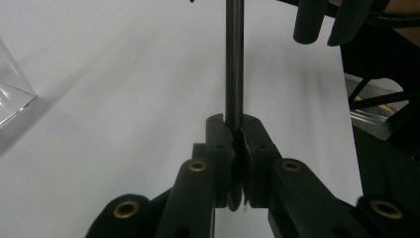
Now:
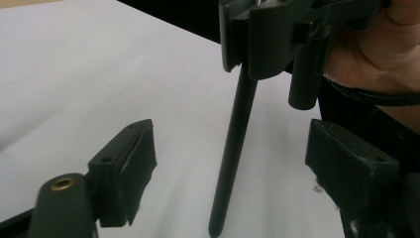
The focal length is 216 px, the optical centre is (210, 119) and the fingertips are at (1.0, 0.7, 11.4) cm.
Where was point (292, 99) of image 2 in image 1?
[297, 33]
